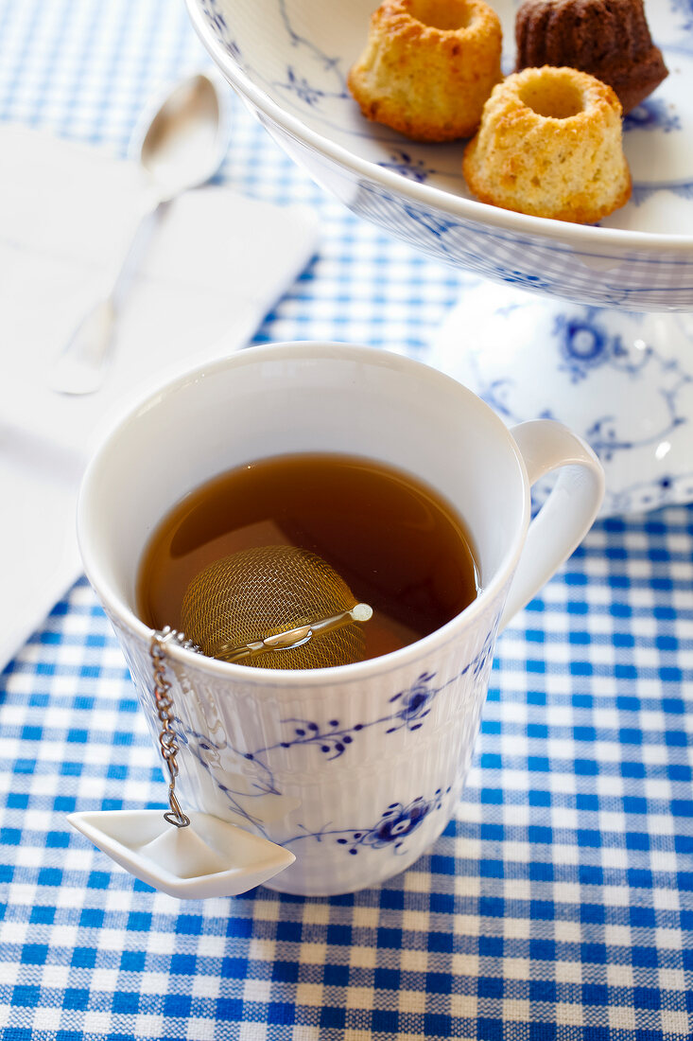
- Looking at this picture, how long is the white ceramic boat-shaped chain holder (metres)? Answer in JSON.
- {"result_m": 0.044}
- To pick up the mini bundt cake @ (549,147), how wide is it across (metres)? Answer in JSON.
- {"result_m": 0.038}
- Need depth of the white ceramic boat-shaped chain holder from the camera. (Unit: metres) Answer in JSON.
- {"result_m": 0.291}
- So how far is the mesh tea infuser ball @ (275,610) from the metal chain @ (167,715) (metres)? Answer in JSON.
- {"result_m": 0.039}
